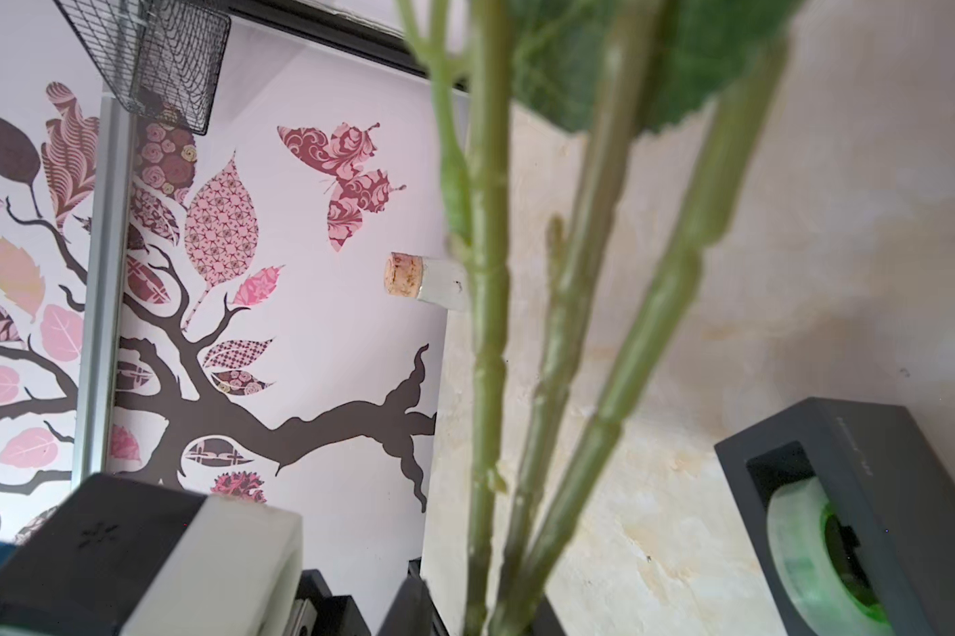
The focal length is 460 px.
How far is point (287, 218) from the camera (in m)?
0.655
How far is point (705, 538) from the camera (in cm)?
25.2
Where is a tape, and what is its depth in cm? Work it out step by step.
Location: (834, 600)
Opposite edges: (789, 598), (850, 568)
Span in pixels = sqrt((850 - 789)^2 + (598 - 568)^2) = 68 px
Actual span: about 2.0 cm
Distance = focal length * actual span / span in pixels = 460 * 2.0 / 68 = 13.5 cm
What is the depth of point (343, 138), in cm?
67.6
